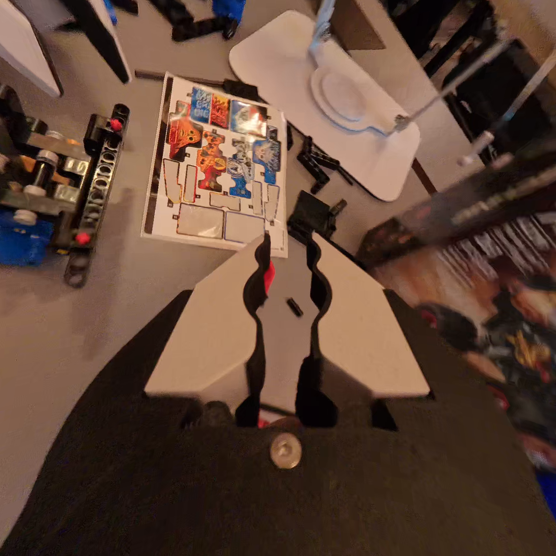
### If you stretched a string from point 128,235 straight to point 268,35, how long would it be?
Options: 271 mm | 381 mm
271 mm

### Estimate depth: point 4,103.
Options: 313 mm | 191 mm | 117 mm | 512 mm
117 mm

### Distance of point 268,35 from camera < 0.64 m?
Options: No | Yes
Yes

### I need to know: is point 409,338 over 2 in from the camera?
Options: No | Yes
Yes

